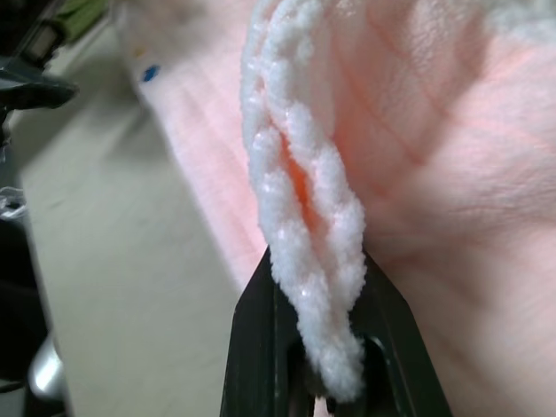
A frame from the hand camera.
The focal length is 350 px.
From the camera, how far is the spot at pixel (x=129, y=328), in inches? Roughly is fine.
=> I'd estimate 6 inches.
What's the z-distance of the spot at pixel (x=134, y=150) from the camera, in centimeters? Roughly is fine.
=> Its depth is about 20 centimeters.
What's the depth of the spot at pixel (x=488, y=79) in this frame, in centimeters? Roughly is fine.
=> The spot at pixel (x=488, y=79) sits about 9 centimeters away.
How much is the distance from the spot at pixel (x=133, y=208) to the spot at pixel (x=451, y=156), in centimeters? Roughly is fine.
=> roughly 15 centimeters
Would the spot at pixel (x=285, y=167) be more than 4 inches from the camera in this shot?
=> No.
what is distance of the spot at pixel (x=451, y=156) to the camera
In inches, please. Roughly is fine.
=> Depth: 3 inches.
